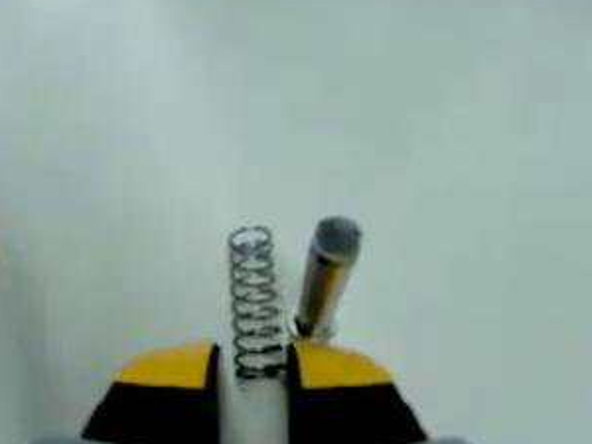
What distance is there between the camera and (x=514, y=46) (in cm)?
25.3

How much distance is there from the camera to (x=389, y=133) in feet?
0.634

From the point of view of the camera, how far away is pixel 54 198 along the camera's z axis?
159mm

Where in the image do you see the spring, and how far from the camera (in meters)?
(249, 296), 0.140 meters

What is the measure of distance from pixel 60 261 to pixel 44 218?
0.025 m

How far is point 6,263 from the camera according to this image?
5.46 inches

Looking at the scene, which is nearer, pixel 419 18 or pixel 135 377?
pixel 135 377

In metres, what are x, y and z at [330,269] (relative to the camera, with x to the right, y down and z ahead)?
(0.008, 0.011, 0.093)

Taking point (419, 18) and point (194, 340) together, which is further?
point (419, 18)

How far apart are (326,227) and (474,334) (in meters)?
0.086

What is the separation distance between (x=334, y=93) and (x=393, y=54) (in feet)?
0.191

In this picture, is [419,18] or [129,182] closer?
[129,182]

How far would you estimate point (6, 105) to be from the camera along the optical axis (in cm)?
19.0

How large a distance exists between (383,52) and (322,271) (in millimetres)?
185

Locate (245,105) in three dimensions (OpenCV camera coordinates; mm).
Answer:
(-25, -57, 198)

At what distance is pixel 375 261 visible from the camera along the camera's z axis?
0.507 feet

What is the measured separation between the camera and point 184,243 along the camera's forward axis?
0.153 metres

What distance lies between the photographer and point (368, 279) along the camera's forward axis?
15.0 cm
